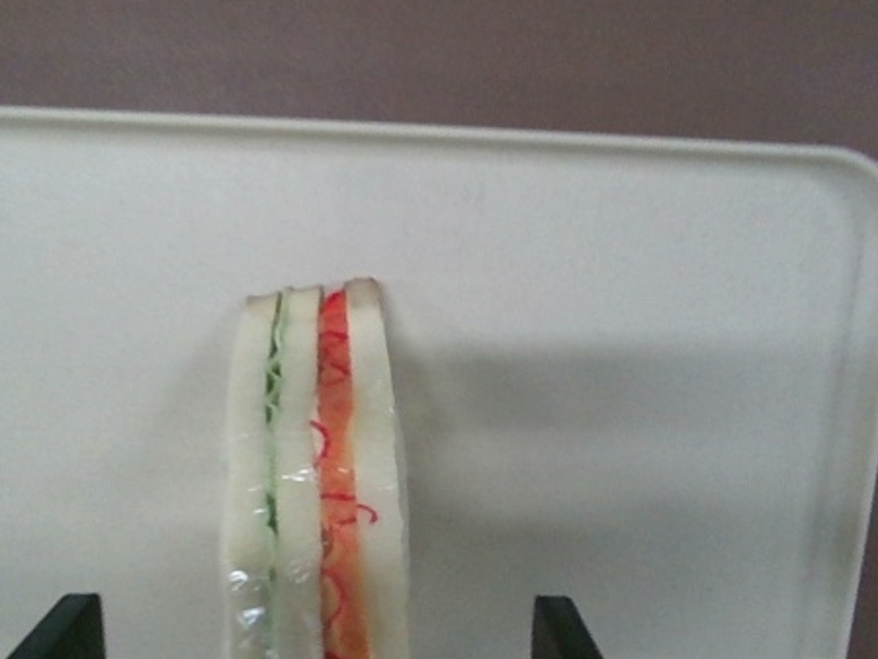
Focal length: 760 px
how much further forward from the gripper tips to the tray at (x=4, y=378)
Answer in m. 0.107
how much further forward from the gripper tips to the wrapped sandwich at (x=315, y=530)
Answer in m. 0.033
Need to know: does aligning with the tray at (x=4, y=378) require a leftward move of the jaws? Yes
Operator question: how far should I jog the arm left/right and up/down to center on the wrapped sandwich at (x=315, y=530) (m)? 0.004 to the left / 0.005 up
